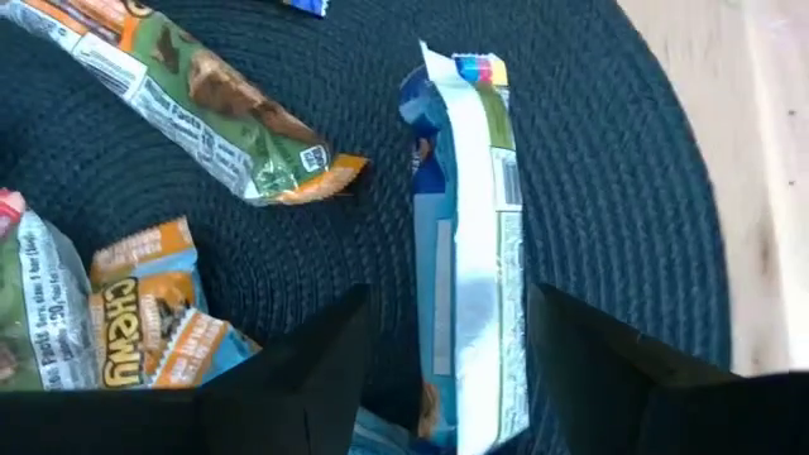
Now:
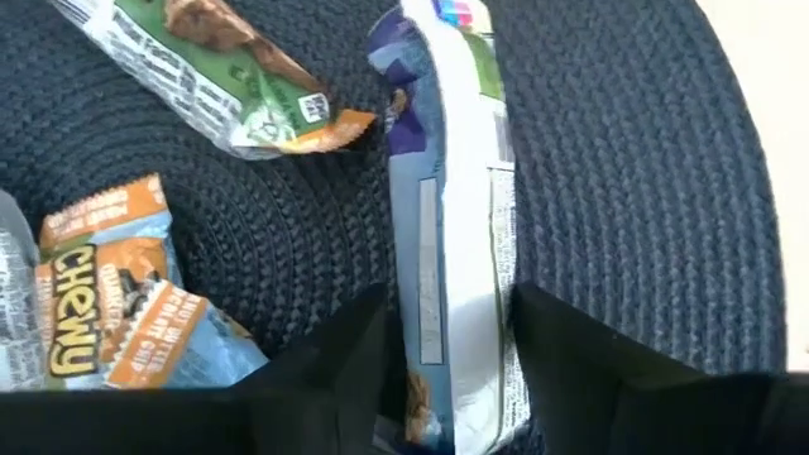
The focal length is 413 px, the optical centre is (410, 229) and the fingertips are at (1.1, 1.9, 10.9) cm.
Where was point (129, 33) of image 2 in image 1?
[159, 100]
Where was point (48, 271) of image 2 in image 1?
[100, 300]
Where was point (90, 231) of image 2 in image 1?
[131, 266]
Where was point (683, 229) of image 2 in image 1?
[641, 253]
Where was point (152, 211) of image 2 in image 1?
[181, 248]
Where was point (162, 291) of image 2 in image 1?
[191, 316]
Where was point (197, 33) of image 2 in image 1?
[215, 101]
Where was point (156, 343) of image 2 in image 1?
[188, 359]
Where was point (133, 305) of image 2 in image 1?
[169, 328]
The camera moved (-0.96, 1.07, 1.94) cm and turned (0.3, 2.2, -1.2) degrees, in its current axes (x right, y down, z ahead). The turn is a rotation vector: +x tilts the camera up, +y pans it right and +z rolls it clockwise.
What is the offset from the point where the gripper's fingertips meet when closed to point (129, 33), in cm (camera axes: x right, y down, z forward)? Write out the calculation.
Match in image 1: (159, 100)
Lens distortion: small
Without the rotation = (159, 100) rotated by (-0.3, -2.2, 1.2) degrees = (140, 94)
Shift in y = 94 - 33 = 61 px
Pixels from centre = 94 - 229 = -135 px
Depth = (focal length × move down - pixels from centre × move ahead) / shift = (413 × 1.07 - (-135) × 1.94) / 61 = (441.91 - (-261.9)) / 61 = 703.81 / 61 = 11.5 cm
Right of the camera = (x - centre x) × depth / focal length = (129 - 410) × 11.5 / 413 = -7.8 cm
Down from the camera = (y - centre y) × depth / focal length = (33 - 229) × 11.5 / 413 = -5.5 cm
From the fingertips = (right, down, depth) - fingertips = (-7.8, -5.5, 11.5) - (1.1, 1.9, 10.9) = (-8.9, -7.4, 0.6) cm
Between the fingers? no
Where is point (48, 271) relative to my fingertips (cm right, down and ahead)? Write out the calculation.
Match in image 1: (100, 300)
Lens distortion: small
Without the rotation = (100, 300) rotated by (-0.3, -2.2, 1.2) degrees = (73, 298)
Shift in y = 298 - 271 = 27 px
Pixels from centre = 298 - 229 = 69 px
Depth = (focal length × move down - pixels from centre × move ahead) / shift = (413 × 1.07 - 69 × 1.94) / 27 = (441.91 - 133.86) / 27 = 308.05 / 27 = 11.4 cm
Right of the camera = (x - centre x) × depth / focal length = (48 - 410) × 11.4 / 413 = -10.0 cm
Down from the camera = (y - centre y) × depth / focal length = (271 - 229) × 11.4 / 413 = 1.2 cm
From the fingertips = (right, down, depth) - fingertips = (-10.0, 1.2, 11.4) - (1.1, 1.9, 10.9) = (-11.1, -0.7, 0.5) cm
Between the fingers? no
